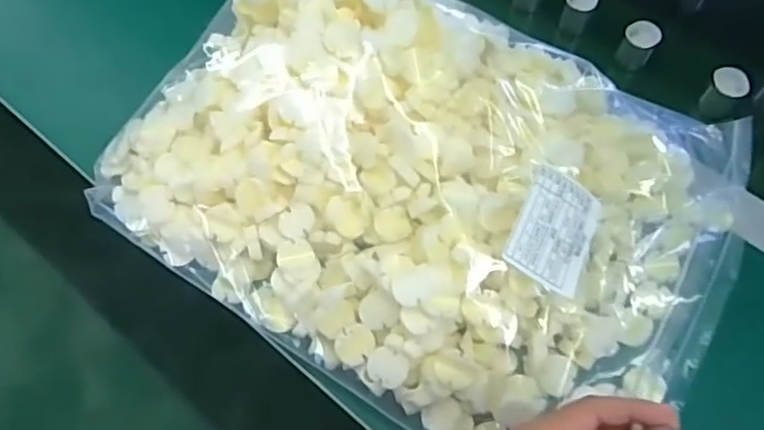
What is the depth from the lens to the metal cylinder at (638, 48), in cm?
57.7
